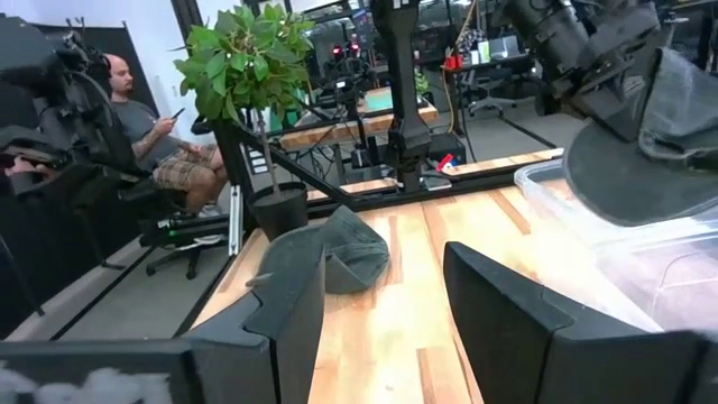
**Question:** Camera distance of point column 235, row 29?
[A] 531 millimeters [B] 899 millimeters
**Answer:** [A] 531 millimeters

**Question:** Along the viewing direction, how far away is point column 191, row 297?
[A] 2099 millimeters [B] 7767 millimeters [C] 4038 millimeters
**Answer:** [A] 2099 millimeters

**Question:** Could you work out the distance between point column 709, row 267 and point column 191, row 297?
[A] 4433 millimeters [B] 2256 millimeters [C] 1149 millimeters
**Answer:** [B] 2256 millimeters

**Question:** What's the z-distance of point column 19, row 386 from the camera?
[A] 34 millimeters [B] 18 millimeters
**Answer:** [A] 34 millimeters

